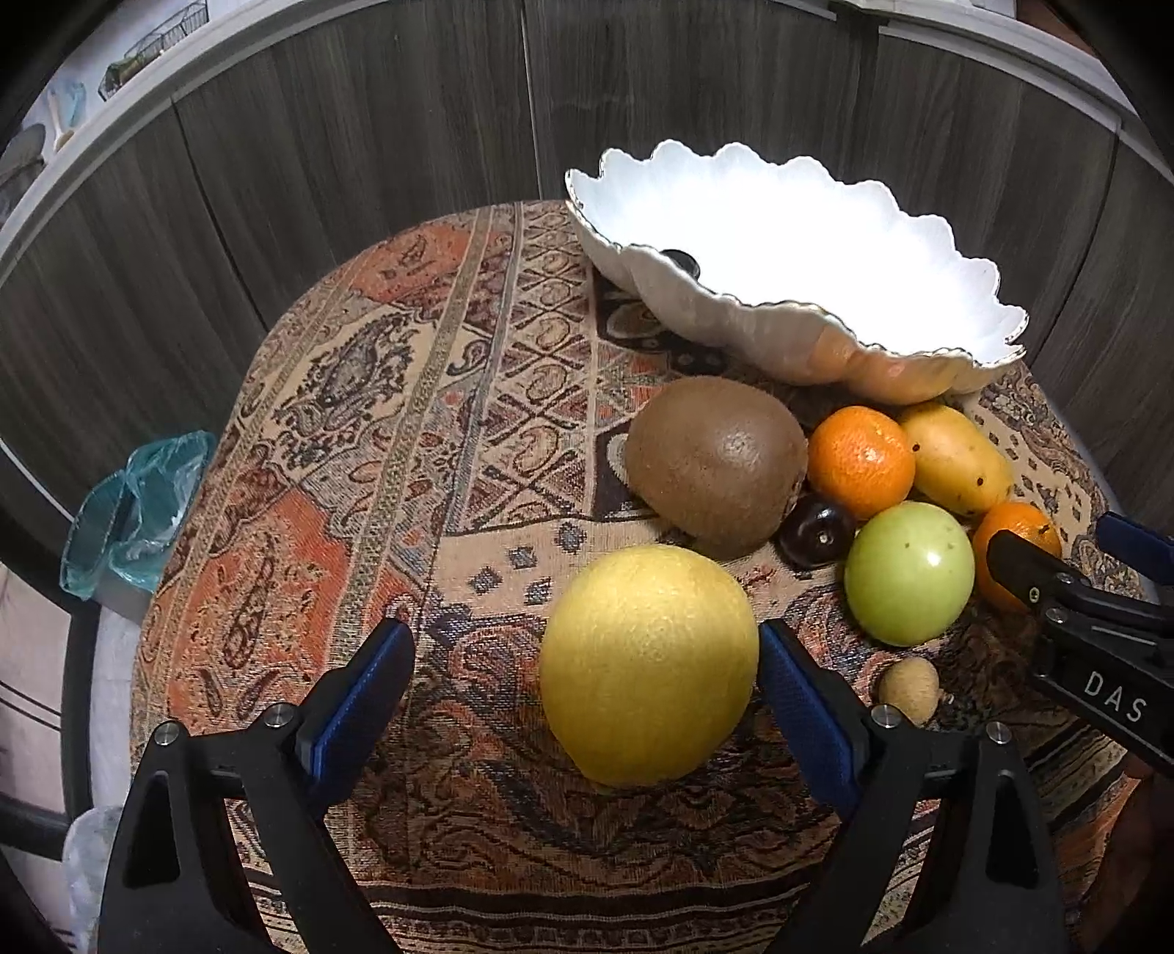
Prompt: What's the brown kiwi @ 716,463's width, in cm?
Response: 5.8 cm, roughly.

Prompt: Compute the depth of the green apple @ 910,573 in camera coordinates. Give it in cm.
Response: Maybe 10.7 cm.

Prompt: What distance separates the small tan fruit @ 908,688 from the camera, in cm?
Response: It's about 10.3 cm away.

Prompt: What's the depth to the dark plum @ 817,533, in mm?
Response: Close to 138 mm.

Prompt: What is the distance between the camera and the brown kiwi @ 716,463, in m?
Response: I'd estimate 0.128 m.

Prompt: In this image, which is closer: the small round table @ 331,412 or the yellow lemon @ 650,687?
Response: The yellow lemon, by the look of it.

